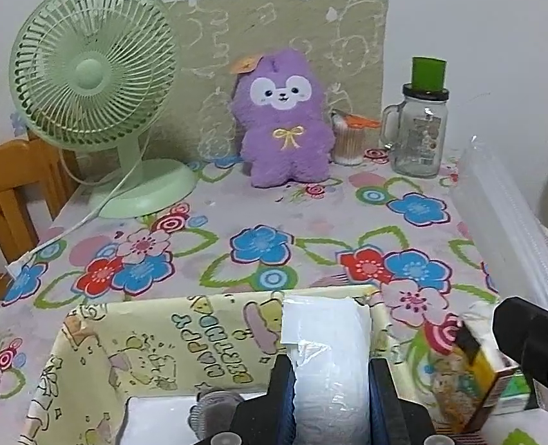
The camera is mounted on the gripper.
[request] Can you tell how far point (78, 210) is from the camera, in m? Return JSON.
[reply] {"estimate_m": 0.560}
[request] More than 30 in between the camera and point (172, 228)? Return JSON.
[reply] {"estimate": false}
